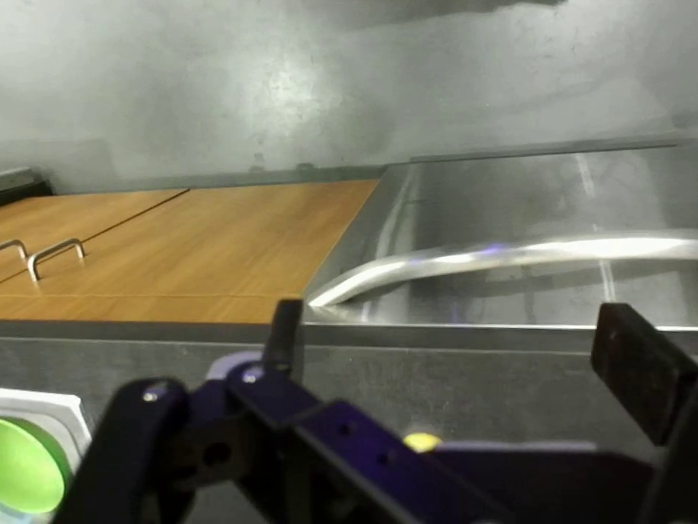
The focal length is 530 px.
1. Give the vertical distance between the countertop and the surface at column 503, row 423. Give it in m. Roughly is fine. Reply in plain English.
Its height is 0.00 m.
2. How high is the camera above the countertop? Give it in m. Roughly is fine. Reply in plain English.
The camera is at 0.37 m.
